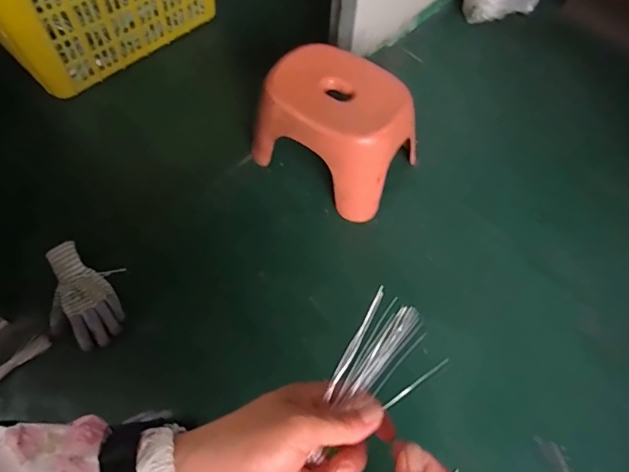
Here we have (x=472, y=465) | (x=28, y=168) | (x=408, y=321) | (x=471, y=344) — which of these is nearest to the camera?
(x=408, y=321)

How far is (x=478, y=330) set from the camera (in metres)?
0.860

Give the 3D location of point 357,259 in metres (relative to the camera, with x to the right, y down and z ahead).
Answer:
(0.084, 0.046, 0.901)

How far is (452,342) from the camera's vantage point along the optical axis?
0.858 metres

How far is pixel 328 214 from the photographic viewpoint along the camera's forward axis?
94.0 cm

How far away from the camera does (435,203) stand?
37.14 inches

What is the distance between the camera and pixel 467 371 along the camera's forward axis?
2.736 feet

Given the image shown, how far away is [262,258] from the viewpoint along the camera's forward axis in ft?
3.012

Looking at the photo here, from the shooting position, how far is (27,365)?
30.15 inches

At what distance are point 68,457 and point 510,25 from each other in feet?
4.367

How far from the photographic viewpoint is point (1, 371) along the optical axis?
2.472ft

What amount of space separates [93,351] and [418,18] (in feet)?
3.434

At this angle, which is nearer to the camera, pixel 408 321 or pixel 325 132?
pixel 408 321

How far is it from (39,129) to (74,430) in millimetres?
1037

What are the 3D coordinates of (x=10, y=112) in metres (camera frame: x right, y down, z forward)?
(-0.687, -0.279, 1.047)

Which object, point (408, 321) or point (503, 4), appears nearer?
point (408, 321)

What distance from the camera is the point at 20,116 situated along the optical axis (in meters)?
1.059

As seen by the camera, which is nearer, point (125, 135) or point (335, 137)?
point (335, 137)

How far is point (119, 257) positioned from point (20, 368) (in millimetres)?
238

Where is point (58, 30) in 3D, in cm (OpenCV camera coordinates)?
(-52.3, -41.8, 94.6)

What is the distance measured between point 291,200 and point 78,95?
1.923 feet

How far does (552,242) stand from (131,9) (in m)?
1.003

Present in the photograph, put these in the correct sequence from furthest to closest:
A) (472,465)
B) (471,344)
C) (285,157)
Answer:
1. (285,157)
2. (471,344)
3. (472,465)
